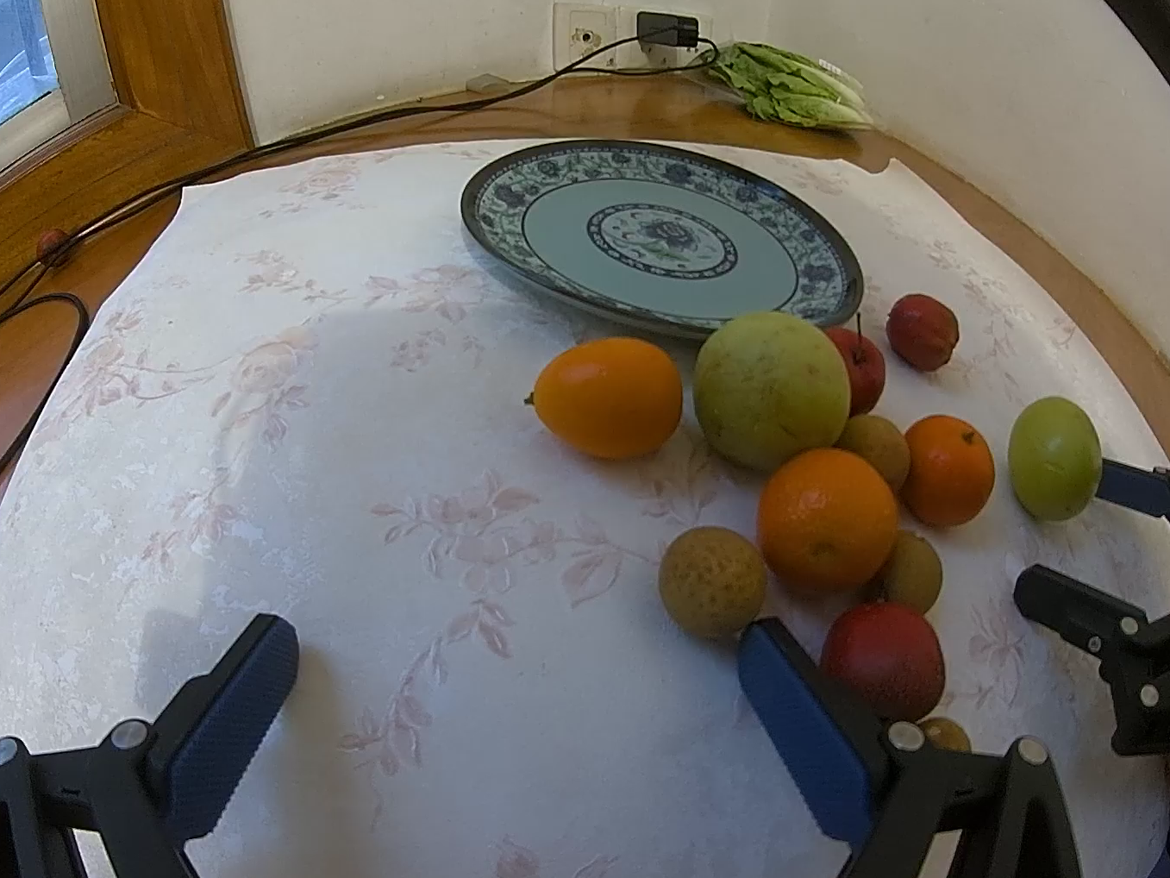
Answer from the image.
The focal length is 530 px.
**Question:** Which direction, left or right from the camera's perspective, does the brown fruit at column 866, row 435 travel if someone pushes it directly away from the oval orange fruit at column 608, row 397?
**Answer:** right

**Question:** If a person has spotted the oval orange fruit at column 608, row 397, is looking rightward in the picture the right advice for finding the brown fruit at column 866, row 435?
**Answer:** yes

